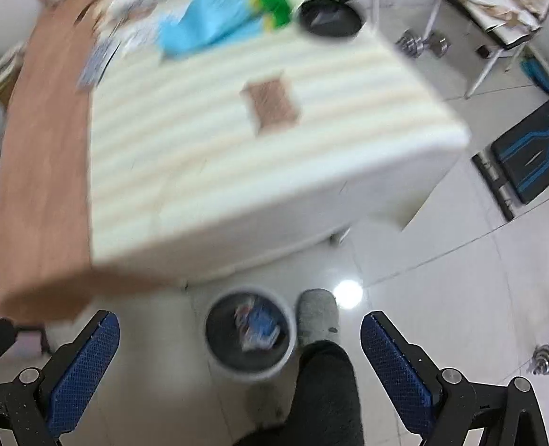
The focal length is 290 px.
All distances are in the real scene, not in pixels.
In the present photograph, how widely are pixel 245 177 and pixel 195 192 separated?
5.6 centimetres

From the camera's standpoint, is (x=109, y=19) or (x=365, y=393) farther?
(x=365, y=393)

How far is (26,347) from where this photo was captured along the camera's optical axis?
33.97 inches

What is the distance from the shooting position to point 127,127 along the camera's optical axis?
0.34 m

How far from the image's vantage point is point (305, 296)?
3.088 feet

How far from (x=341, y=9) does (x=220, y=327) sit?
818mm

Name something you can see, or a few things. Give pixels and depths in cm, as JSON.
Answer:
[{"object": "brown wrapper", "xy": [272, 101], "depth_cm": 32.3}, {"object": "table", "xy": [157, 155], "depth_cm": 32.2}]

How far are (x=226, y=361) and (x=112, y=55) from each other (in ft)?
2.49

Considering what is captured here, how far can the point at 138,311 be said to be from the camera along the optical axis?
100.4cm

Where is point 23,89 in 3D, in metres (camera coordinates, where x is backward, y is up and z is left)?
(-0.429, 0.316, 0.553)

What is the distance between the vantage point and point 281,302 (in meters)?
0.70

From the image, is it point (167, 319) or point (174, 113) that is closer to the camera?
point (174, 113)

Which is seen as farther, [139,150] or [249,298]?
[249,298]

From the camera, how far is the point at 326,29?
34.0cm

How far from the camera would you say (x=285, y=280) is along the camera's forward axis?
98.1 cm

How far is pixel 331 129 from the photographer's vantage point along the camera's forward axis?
307mm

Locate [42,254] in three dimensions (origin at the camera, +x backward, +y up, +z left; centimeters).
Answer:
(-30.9, -4.2, 31.6)

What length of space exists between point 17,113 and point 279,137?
56.2cm
